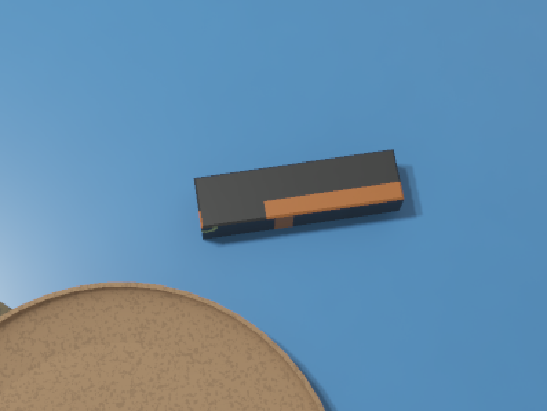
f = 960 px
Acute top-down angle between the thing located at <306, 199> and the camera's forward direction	77 deg
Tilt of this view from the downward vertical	19 deg
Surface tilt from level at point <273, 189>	0 deg
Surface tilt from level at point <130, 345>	4 deg
